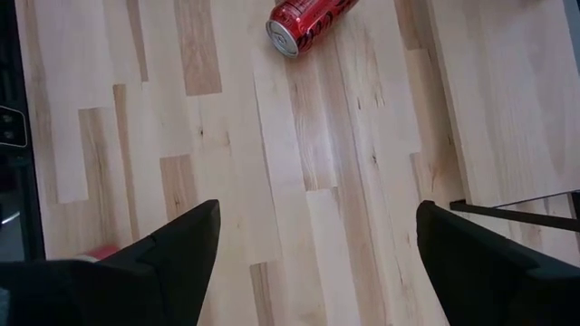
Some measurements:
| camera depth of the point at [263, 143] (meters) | 0.383 |
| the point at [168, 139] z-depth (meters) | 0.368 |
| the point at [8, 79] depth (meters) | 0.343 |
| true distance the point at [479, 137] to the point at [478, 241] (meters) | 0.365 |
